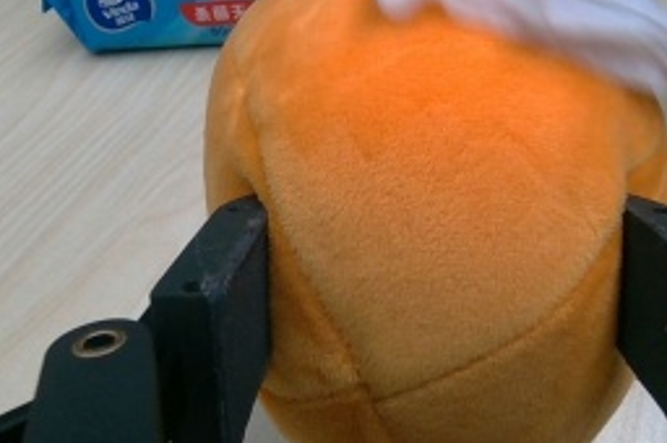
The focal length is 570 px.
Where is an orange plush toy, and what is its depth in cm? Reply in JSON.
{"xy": [441, 147], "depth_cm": 8.0}
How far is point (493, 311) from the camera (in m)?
0.078
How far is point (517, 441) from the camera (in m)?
0.083
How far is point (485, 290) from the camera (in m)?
0.078
